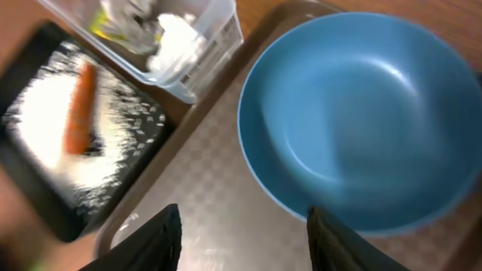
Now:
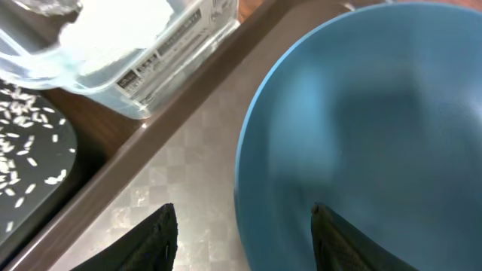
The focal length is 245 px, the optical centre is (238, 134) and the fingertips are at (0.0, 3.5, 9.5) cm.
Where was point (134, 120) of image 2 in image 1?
[188, 103]
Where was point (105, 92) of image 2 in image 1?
[175, 86]
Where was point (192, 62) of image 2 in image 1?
[217, 67]
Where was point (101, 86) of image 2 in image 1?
[173, 83]
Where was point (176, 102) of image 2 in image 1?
[211, 91]
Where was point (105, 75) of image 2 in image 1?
[174, 78]
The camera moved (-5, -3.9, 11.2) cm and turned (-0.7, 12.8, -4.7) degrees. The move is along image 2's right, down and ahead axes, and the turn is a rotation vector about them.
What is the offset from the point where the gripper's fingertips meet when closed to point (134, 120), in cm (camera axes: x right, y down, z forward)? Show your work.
In image 1: (188, 103)
Lens distortion: small
With the camera's turn undone = (188, 103) rotated by (0.7, -12.8, 4.7) degrees = (130, 91)
Shift in y = 91 - 120 = -29 px
Pixels from centre = 91 - 134 = -43 px
Depth = (focal length × move down - pixels from centre × move ahead) / shift = (245 × (-3.9) - (-43) × 11.2) / (-29) = (-955.5 - (-481.6)) / (-29) = -473.9 / (-29) = 16.3 cm
Right of the camera = (x - centre x) × depth / focal length = (134 - 238) × 16.3 / 245 = -6.9 cm
Down from the camera = (y - centre y) × depth / focal length = (120 - 134) × 16.3 / 245 = -0.9 cm
Offset = (right, down, depth) - fingertips = (-6.9, -0.9, 16.3) - (0.0, 3.5, 9.5) = (-6.9, -4.4, 6.8) cm
Would closing now pinch that exact spot? no
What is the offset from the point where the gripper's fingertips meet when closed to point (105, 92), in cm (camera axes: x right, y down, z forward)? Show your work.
In image 1: (175, 86)
Lens distortion: small
With the camera's turn undone = (175, 86) rotated by (0.7, -12.8, 4.7) degrees = (117, 71)
Shift in y = 71 - 92 = -21 px
Pixels from centre = 71 - 134 = -63 px
Depth = (focal length × move down - pixels from centre × move ahead) / shift = (245 × (-3.9) - (-63) × 11.2) / (-21) = (-955.5 - (-705.6)) / (-21) = -249.9 / (-21) = 11.9 cm
Right of the camera = (x - centre x) × depth / focal length = (105 - 238) × 11.9 / 245 = -6.5 cm
Down from the camera = (y - centre y) × depth / focal length = (92 - 134) × 11.9 / 245 = -2.0 cm
Offset = (right, down, depth) - fingertips = (-6.5, -2.0, 11.9) - (0.0, 3.5, 9.5) = (-6.5, -5.5, 2.4) cm
Would closing now pinch that exact spot? no
